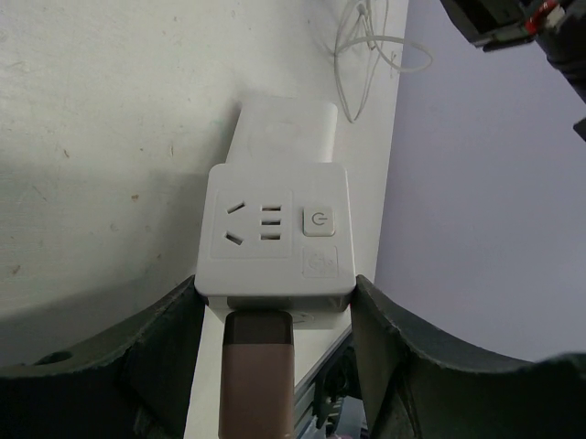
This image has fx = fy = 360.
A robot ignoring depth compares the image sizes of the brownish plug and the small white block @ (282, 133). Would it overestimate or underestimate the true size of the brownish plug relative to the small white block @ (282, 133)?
overestimate
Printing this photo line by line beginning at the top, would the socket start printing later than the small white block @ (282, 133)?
yes
